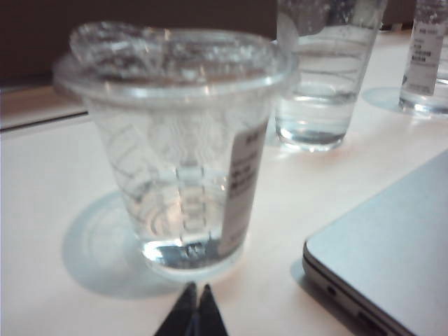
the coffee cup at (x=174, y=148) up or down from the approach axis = up
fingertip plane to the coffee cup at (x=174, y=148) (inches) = 1.7
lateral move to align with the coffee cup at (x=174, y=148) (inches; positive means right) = -0.5
